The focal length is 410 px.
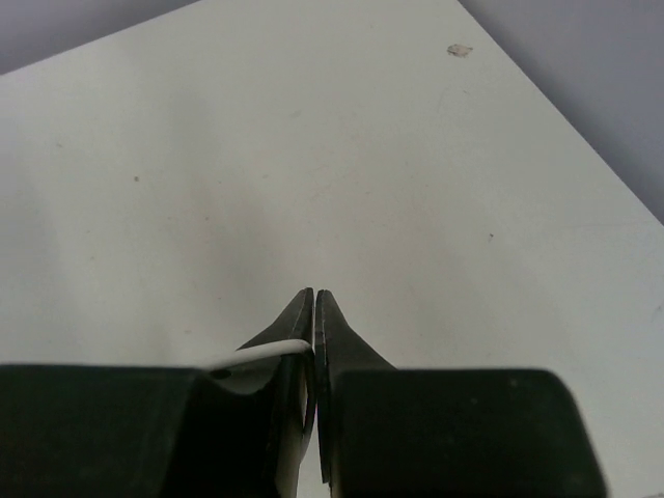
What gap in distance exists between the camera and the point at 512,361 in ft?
1.256

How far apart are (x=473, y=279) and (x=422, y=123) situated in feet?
0.658

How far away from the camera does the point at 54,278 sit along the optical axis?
43.6 centimetres

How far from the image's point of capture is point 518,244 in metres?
0.426

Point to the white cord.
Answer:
[275, 348]

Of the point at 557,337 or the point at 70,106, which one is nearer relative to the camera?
the point at 557,337

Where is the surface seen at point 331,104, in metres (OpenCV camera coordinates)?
(-0.001, -0.188, 0.506)

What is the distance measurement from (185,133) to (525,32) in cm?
43.9

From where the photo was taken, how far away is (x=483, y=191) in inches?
17.75

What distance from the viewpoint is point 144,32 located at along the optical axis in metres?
0.568

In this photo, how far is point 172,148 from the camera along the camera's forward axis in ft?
1.614

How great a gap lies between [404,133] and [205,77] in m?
0.272

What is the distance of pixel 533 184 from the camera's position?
451 millimetres

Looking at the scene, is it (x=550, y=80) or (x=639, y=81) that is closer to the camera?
(x=639, y=81)

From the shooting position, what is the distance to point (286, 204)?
0.456 metres

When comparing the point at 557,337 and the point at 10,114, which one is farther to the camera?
the point at 10,114

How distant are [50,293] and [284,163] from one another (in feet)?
0.955

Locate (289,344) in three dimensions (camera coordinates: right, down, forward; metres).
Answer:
(-0.010, 0.020, 0.093)
